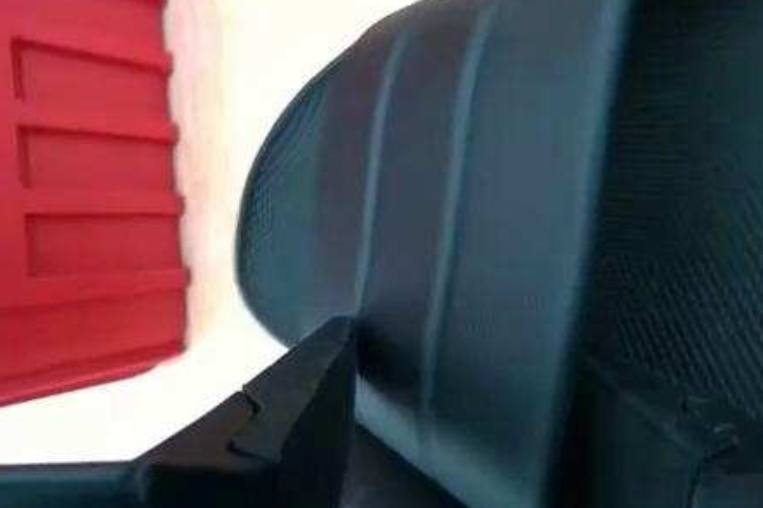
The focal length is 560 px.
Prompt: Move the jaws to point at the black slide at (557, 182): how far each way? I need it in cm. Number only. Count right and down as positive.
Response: [1.5, -3.5]

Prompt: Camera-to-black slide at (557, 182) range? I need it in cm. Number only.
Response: 8.3

